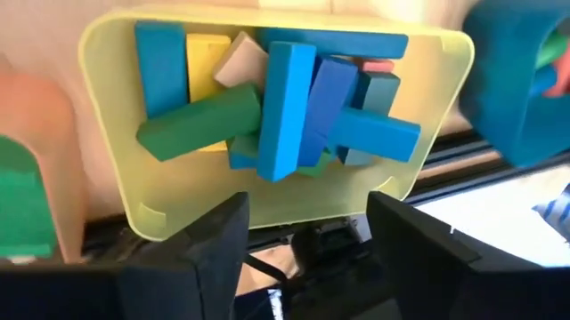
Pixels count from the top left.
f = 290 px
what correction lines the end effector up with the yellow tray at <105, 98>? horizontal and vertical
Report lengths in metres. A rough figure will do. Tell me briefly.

About 0.08 meters left and 0.04 meters up.

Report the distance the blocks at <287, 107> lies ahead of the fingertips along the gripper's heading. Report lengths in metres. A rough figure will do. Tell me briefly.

0.04 meters forward.

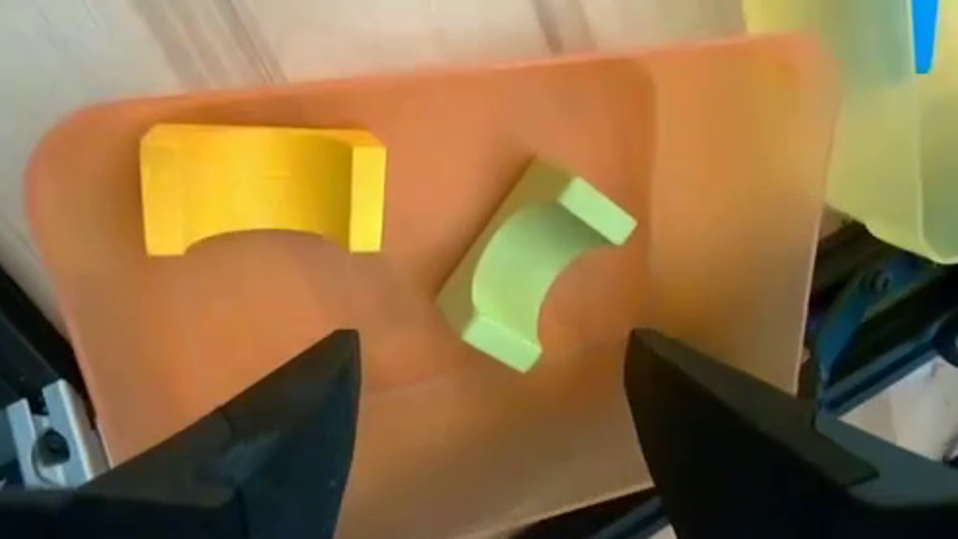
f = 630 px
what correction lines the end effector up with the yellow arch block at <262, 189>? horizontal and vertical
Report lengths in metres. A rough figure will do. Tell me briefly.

About 0.06 meters left and 0.01 meters up.

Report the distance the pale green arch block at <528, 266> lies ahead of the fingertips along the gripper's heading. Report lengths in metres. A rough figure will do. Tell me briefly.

0.10 meters forward.

